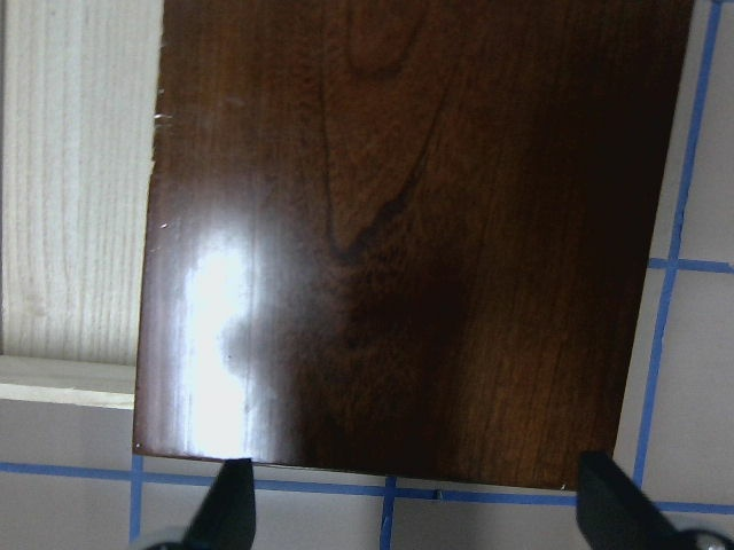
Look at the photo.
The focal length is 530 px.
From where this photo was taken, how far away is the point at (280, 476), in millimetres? Around 510mm.
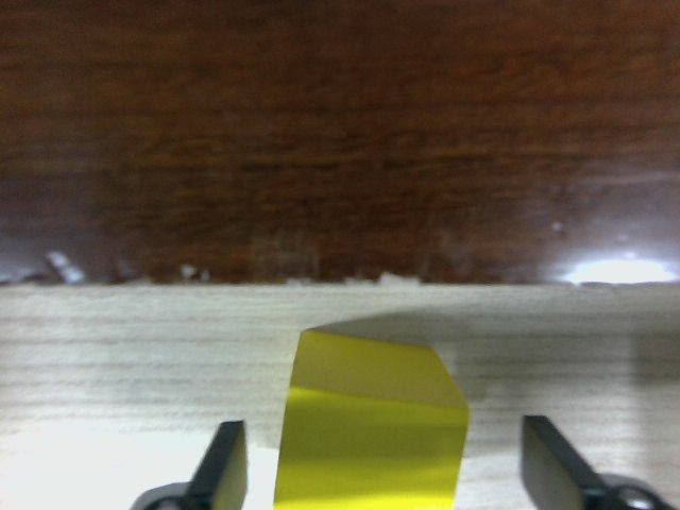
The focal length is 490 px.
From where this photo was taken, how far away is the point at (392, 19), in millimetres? Around 103mm.
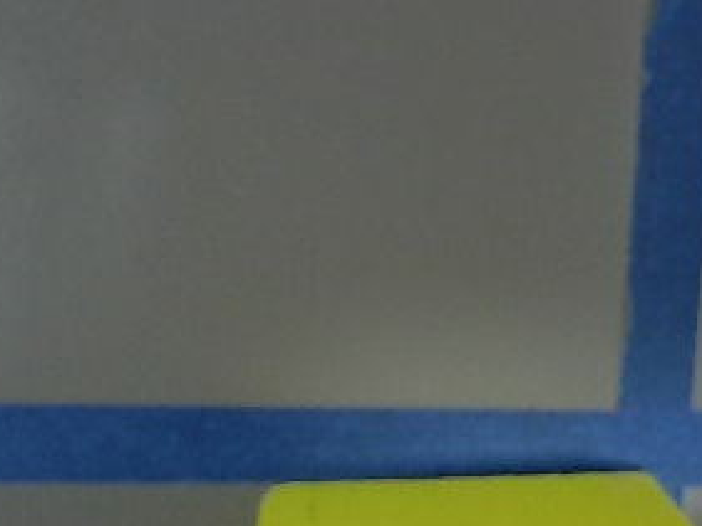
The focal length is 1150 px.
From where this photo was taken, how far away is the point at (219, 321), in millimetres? Around 151mm.
